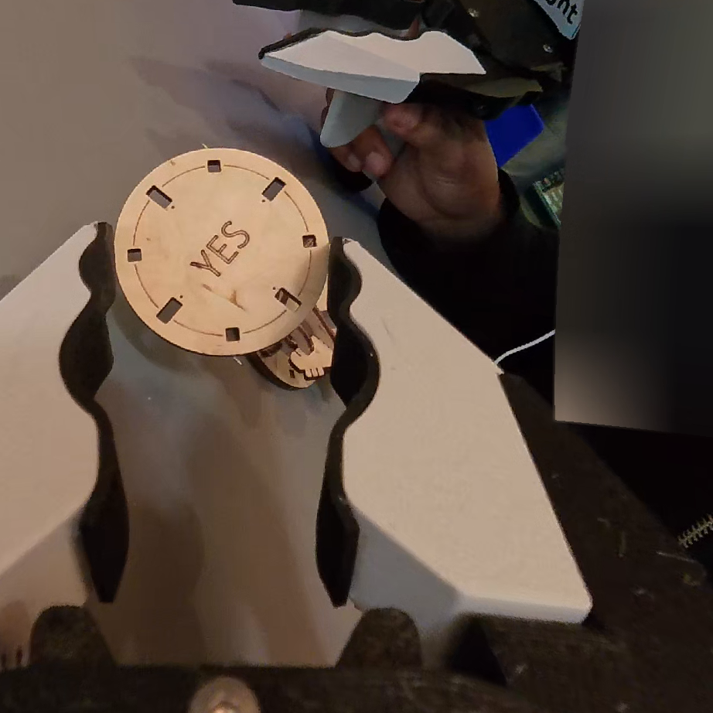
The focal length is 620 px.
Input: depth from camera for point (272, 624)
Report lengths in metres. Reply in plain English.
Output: Point (272, 624) sits 0.186 m from the camera.
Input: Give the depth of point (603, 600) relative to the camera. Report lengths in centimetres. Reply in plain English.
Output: The distance between the lens and point (603, 600) is 7.2 cm.
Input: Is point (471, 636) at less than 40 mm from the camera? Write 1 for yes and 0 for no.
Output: 0
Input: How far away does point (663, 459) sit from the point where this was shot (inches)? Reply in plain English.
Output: In camera coordinates, point (663, 459) has a depth of 14.3 in.
